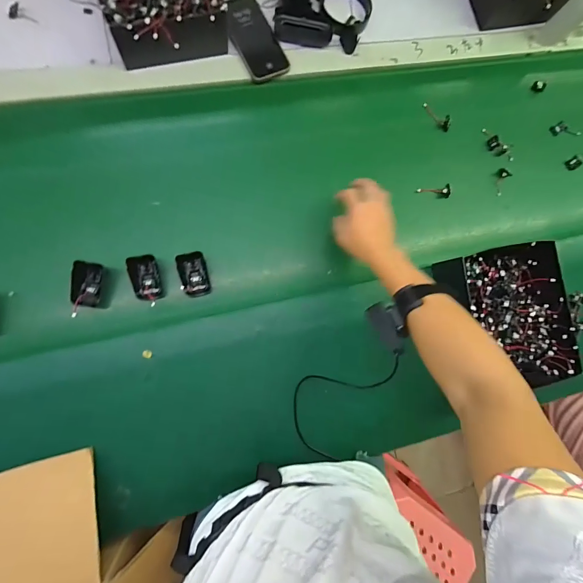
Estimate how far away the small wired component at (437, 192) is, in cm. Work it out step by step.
Opposite edges: (414, 192), (450, 186)
Actual span ≈ 6.9 cm
Span in pixels = √((450 − 414)² + (192 − 186)²) = 36 px
Focal length ≈ 340 px
Distance = focal length × actual span / span in pixels = 340 × 6.9 / 36 = 65.2 cm
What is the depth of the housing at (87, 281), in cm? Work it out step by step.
Opposite edges: (87, 261), (87, 306)
Actual span ≈ 6.9 cm
Span in pixels = 306 − 261 = 45 px
Distance = focal length × actual span / span in pixels = 340 × 6.9 / 45 = 52.1 cm
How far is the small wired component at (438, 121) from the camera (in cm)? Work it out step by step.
Opposite edges: (422, 106), (451, 121)
Actual span ≈ 6.4 cm
Span in pixels = √((451 − 422)² + (121 − 106)²) = 33 px
Distance = focal length × actual span / span in pixels = 340 × 6.4 / 33 = 65.9 cm
